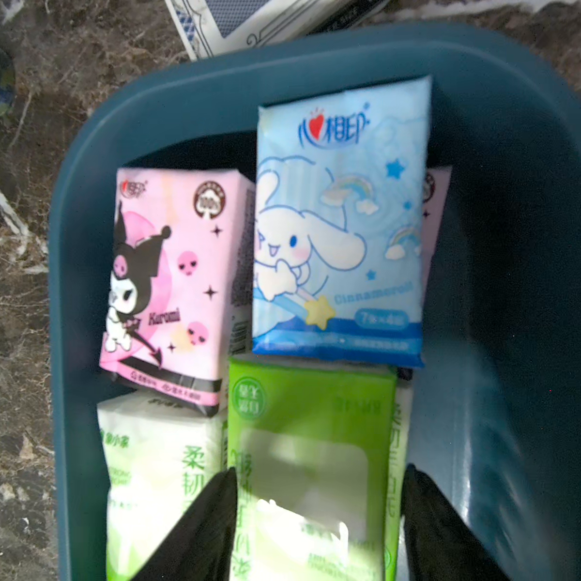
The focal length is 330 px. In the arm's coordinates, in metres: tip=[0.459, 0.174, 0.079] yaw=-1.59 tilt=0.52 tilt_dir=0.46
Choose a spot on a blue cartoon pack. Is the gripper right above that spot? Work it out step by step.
Blue cartoon pack: at (337, 283)
Where the gripper would land: (318, 483)
Error right in the picture ≈ 0.006 m
Error up in the picture ≈ 0.055 m
Picture right, in the arm's axes = (cos(yaw), sin(yaw)) = (cos(-1.59), sin(-1.59)) = (-0.019, -1.000)
Picture up, in the arm's axes = (-sin(yaw), cos(yaw)) = (1.000, -0.019)
Move = error right × picture right + error up × picture up = 0.006 × (-0.019, -1.000) + 0.055 × (1.000, -0.019) = (0.055, -0.007) m
Target = tip + move = (0.459, 0.174) + (0.055, -0.007) = (0.514, 0.167) m
Length of the move = √(0.055² + (-0.007)²) = 0.055 m
Lined up (within 0.02 m)? 0.055 ≥ 0.02, so no
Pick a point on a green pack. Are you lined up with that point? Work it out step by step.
Green pack: at (308, 426)
Where the gripper would land: (318, 483)
Error right in the picture ≈ -0.002 m
Error up in the picture ≈ 0.015 m
Picture right, in the arm's axes = (cos(yaw), sin(yaw)) = (cos(-1.59), sin(-1.59)) = (-0.019, -1.000)
Picture up, in the arm's axes = (-sin(yaw), cos(yaw)) = (1.000, -0.019)
Move = error right × picture right + error up × picture up = -0.002 × (-0.019, -1.000) + 0.015 × (1.000, -0.019) = (0.015, 0.002) m
Target = tip + move = (0.459, 0.174) + (0.015, 0.002) = (0.474, 0.176) m
Length of the move = √(0.015² + 0.002²) = 0.015 m
Lined up (within 0.02 m)? 0.015 < 0.02, so yes
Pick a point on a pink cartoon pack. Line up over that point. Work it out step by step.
Pink cartoon pack: at (179, 299)
Where the gripper would land: (318, 483)
Error right in the picture ≈ -0.047 m
Error up in the picture ≈ 0.050 m
Picture right, in the arm's axes = (cos(yaw), sin(yaw)) = (cos(-1.59), sin(-1.59)) = (-0.019, -1.000)
Picture up, in the arm's axes = (-sin(yaw), cos(yaw)) = (1.000, -0.019)
Move = error right × picture right + error up × picture up = -0.047 × (-0.019, -1.000) + 0.050 × (1.000, -0.019) = (0.051, 0.046) m
Target = tip + move = (0.459, 0.174) + (0.051, 0.046) = (0.510, 0.220) m
Length of the move = √(0.051² + 0.046²) = 0.069 m
Lined up to begin with (within 0.02 m)? 0.069 ≥ 0.02, so no
